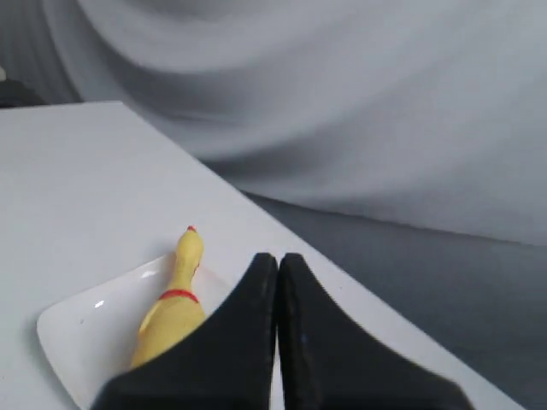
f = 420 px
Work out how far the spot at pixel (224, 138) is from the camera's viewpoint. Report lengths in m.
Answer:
1.036 m.
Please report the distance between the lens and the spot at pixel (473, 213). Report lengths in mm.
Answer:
782 mm.
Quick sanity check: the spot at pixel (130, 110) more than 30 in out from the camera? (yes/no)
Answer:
Yes.
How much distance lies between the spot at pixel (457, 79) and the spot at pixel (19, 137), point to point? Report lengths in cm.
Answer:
84.7 cm.
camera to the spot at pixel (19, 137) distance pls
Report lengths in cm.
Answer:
86.6 cm.
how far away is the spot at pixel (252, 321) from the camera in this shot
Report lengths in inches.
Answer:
3.1 in.
